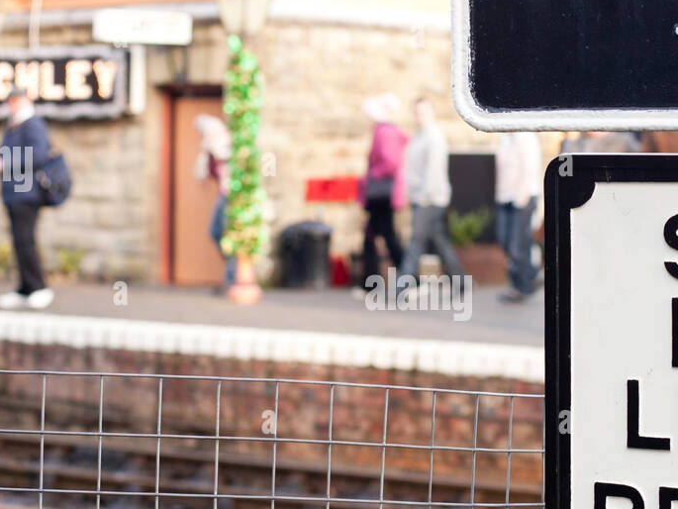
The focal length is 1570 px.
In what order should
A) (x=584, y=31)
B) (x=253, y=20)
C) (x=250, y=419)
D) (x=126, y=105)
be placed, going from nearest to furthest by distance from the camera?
(x=584, y=31) → (x=250, y=419) → (x=253, y=20) → (x=126, y=105)

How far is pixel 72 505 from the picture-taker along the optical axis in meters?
10.5

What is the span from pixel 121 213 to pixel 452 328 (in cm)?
763

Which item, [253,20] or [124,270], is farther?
[124,270]

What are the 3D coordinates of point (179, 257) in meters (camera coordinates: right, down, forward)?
(-1.97, 0.05, 19.57)

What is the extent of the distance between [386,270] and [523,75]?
15937 millimetres

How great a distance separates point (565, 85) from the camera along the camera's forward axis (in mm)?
1798

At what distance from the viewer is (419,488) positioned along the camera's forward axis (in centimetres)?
972

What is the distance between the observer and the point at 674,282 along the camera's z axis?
1744 millimetres

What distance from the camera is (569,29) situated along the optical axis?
1.79 metres

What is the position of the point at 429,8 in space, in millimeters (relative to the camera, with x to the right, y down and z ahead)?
(1228, -3338, 21540)

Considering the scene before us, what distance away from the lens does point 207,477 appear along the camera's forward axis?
10734mm

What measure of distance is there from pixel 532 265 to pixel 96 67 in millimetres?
6690

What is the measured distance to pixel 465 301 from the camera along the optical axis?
51.5ft

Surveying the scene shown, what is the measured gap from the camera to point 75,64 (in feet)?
64.5

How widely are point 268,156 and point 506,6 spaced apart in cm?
1692

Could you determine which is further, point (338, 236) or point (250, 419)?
point (338, 236)

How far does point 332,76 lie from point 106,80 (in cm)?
279

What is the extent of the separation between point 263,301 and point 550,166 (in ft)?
48.2

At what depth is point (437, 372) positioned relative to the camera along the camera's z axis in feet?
34.6

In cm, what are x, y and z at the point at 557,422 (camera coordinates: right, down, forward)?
(25, 19, 180)

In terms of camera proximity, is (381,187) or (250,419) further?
(381,187)

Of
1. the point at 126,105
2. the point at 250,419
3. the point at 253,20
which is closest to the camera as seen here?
the point at 250,419
